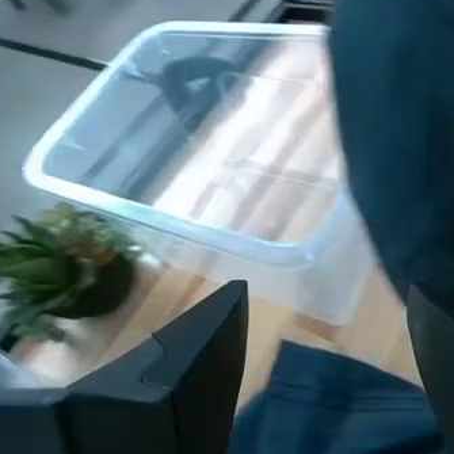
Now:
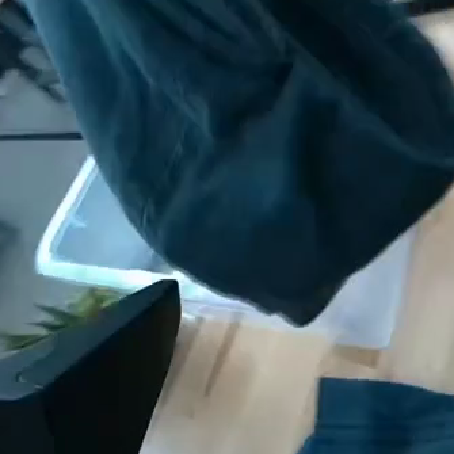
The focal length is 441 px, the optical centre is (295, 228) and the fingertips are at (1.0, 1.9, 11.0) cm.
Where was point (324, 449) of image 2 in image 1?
[275, 403]
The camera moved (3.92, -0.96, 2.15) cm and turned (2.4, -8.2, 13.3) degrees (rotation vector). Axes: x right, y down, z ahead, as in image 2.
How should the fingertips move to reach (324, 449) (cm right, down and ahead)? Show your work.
Same point in image 1: (275, 403)
Lens distortion: small
With the camera's turn undone = (275, 403) rotated by (-2.4, 8.2, -13.3) degrees = (382, 419)
Parallax in x = 382 - 324 = 58 px
Pixels from centre = 382 - 295 = 87 px
Depth = (focal length * move right - pixels from centre * move ahead) / parallax = (441 * 3.92 - 87 * 2.15) / 58 = (1728.72 - 187.05) / 58 = 1541.67 / 58 = 26.6 cm
Right of the camera = (x - centre x) * depth / focal length = (324 - 295) * 26.6 / 441 = 1.7 cm
Down from the camera = (y - centre y) * depth / focal length = (449 - 228) * 26.6 / 441 = 13.3 cm
Offset = (right, down, depth) - fingertips = (1.7, 13.3, 26.6) - (1.0, 1.9, 11.0) = (0.7, 11.4, 15.6) cm
Between the fingers? no
